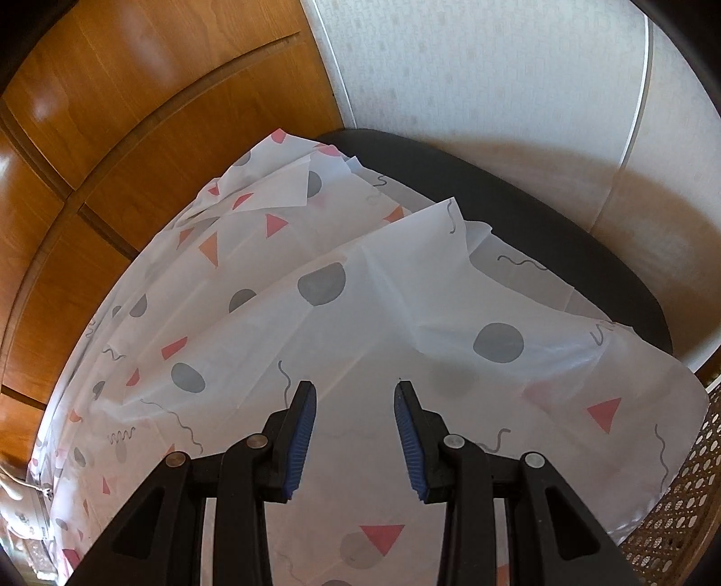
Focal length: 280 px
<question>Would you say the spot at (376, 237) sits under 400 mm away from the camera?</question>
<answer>Yes</answer>
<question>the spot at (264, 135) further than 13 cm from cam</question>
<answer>Yes</answer>
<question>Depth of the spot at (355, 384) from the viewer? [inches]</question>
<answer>Roughly 7.1 in from the viewpoint.</answer>
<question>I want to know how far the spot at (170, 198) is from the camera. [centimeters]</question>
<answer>28.7 cm or so.</answer>
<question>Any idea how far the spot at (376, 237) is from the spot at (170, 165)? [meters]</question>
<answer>The distance is about 0.305 m.</answer>
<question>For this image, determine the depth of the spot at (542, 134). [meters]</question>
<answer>Looks like 0.176 m.</answer>
